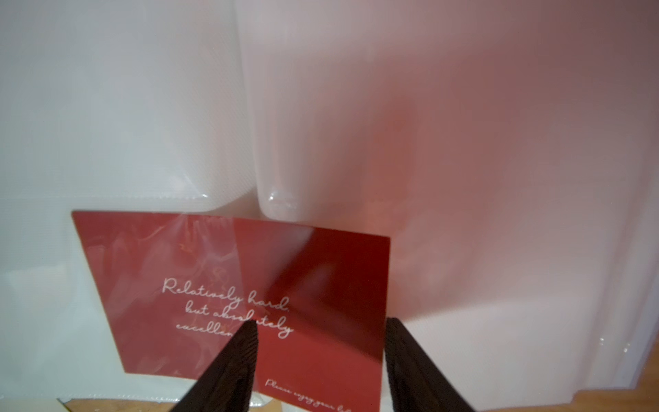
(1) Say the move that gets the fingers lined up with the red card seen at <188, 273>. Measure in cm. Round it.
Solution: 6 cm left, 1 cm up
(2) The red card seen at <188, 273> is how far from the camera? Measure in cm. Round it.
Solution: About 11 cm
